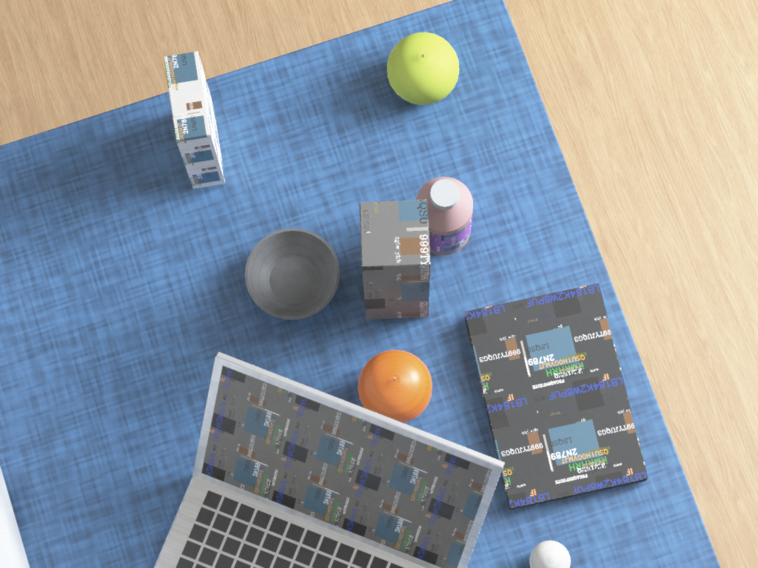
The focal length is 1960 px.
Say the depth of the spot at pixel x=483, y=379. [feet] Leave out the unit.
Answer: 6.9
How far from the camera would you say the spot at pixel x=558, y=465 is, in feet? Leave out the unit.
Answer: 6.8
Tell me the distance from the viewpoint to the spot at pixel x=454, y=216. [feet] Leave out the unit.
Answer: 6.7
